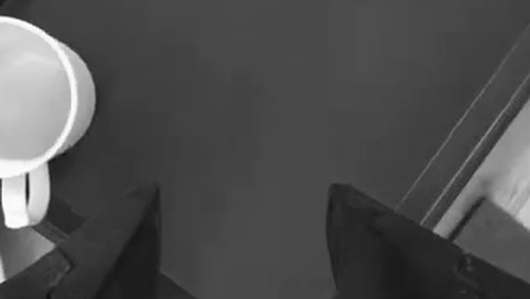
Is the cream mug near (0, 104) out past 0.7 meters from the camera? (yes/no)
No
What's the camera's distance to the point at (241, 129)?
Approximately 0.378 meters.
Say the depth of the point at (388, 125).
Its depth is about 0.395 meters.
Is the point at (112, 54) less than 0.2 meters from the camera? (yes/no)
No
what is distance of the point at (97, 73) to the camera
It's roughly 0.359 meters from the lens.
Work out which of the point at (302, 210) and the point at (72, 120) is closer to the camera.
I'd say the point at (72, 120).
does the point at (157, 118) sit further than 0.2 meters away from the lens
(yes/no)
Yes
